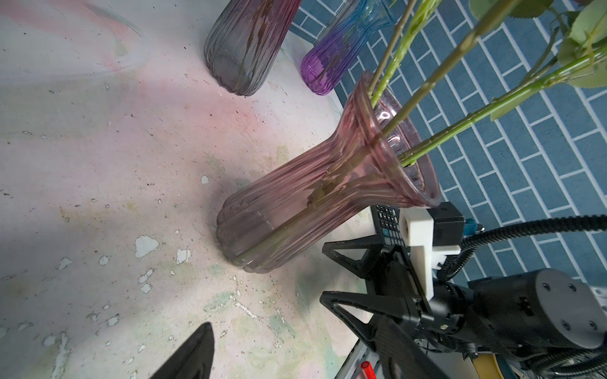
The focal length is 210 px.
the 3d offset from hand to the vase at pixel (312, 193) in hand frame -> 17mm right, 15mm up, 107mm forward.
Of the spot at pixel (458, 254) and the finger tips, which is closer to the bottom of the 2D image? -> The finger tips.
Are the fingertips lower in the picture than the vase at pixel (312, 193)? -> Yes.
